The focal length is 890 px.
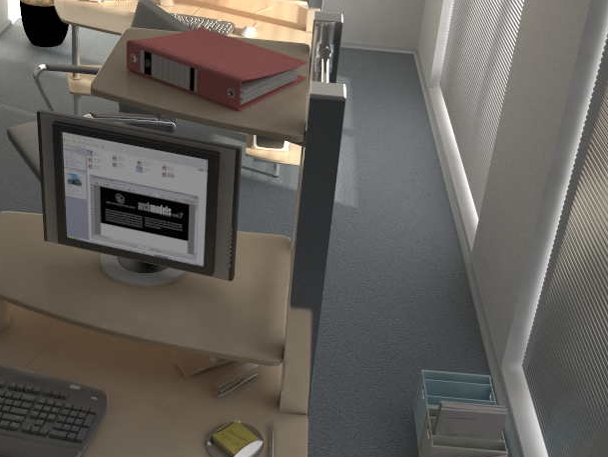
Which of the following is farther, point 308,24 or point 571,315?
point 308,24

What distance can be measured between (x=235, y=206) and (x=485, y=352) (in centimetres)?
180

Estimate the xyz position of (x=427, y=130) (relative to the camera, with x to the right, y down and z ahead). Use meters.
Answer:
(0.76, -0.60, 5.39)

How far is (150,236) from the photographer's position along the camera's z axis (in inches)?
88.3

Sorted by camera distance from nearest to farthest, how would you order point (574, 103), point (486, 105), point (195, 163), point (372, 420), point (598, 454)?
point (195, 163) → point (598, 454) → point (574, 103) → point (372, 420) → point (486, 105)

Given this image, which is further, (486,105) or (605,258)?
(486,105)

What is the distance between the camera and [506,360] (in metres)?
3.45

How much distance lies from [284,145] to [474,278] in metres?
1.26

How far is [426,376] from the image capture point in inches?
126

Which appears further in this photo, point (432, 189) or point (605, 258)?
point (432, 189)

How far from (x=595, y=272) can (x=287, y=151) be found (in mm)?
2264

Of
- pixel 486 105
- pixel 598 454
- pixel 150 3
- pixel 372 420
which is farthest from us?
pixel 486 105

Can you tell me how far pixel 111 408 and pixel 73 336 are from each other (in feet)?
0.96

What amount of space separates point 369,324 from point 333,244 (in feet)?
1.99

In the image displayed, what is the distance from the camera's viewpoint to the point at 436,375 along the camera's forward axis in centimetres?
319

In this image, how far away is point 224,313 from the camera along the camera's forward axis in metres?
2.23

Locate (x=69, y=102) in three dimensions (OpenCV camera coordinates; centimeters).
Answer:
(-141, -76, 528)

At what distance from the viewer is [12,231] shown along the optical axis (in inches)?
96.5

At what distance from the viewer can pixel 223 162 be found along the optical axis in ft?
6.88

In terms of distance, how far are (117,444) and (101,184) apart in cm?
62

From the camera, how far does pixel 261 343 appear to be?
214 cm

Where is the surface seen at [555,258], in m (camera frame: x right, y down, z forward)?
(0.88, 0.10, 3.10)

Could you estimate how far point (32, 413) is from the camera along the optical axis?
2064 mm
